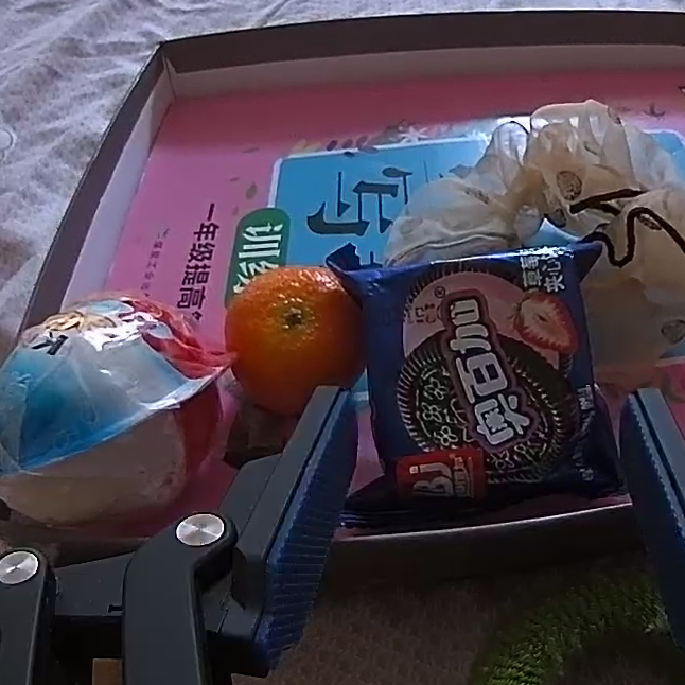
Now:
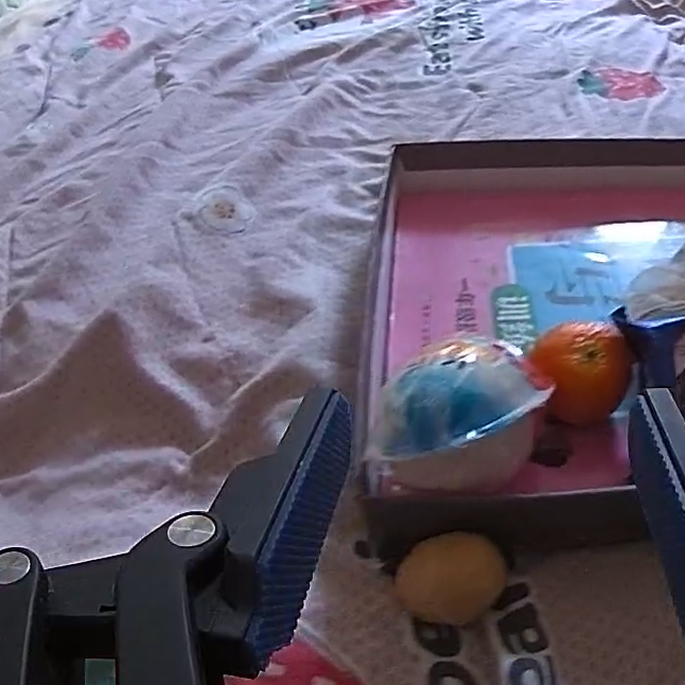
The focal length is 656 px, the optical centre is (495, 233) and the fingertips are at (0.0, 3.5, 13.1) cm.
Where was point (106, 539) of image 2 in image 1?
out of view
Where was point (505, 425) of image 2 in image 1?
[113, 437]
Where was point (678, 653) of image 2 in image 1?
out of view
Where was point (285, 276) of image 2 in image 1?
[21, 214]
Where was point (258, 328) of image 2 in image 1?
out of view
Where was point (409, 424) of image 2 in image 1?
out of view
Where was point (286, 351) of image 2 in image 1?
out of view
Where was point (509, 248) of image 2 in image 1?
[279, 161]
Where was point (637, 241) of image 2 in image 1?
[450, 143]
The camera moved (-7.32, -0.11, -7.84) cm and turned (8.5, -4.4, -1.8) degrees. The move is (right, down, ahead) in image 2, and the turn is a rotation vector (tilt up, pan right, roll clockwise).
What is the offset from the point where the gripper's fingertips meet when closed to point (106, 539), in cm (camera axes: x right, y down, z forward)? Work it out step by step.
Match in image 1: out of view, so can't triangulate
Depth ≈ 18.4 cm
Right of the camera ≈ -13.8 cm
Down from the camera ≈ 10.8 cm
Offset = (right, down, depth) − fingertips = (-13.8, 10.8, 18.4) − (0.0, 3.5, 13.1) = (-13.8, 7.3, 5.3) cm
Between the fingers? no
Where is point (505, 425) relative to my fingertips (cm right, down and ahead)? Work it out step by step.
Match in image 1: (113, 437)
Lens distortion: too large to triangulate
Depth ≈ 18.5 cm
Right of the camera ≈ 0.3 cm
Down from the camera ≈ 5.6 cm
Offset = (right, down, depth) − fingertips = (0.3, 5.6, 18.5) − (0.0, 3.5, 13.1) = (0.3, 2.1, 5.4) cm
Between the fingers? no
